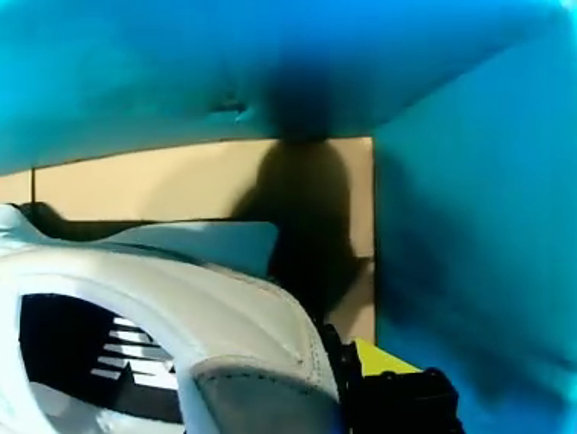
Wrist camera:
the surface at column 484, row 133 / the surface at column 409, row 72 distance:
0.028 m
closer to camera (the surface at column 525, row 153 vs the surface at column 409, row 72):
the surface at column 525, row 153
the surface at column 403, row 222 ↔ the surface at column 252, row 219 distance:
0.076 m
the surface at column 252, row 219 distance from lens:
0.167 m
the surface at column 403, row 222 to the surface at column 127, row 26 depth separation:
0.081 m
